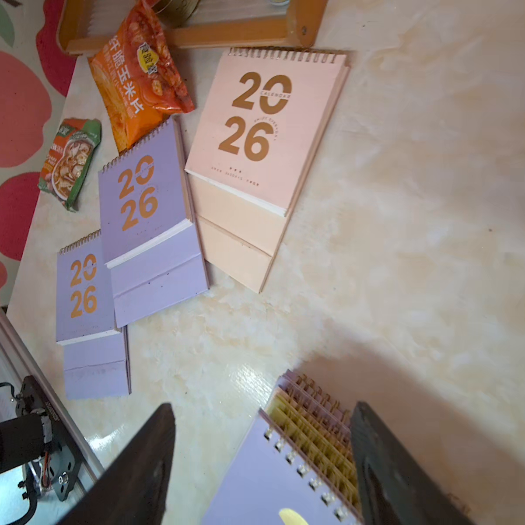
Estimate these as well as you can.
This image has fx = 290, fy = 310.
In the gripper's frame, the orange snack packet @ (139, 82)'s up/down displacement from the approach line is 4 inches up.
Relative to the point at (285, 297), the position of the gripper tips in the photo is lower.
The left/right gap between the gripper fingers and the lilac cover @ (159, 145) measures 5 inches to the left.
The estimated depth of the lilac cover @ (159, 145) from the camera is 15 inches.
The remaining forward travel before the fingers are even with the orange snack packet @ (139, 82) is 13 inches.
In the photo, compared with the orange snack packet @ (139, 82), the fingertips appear lower.
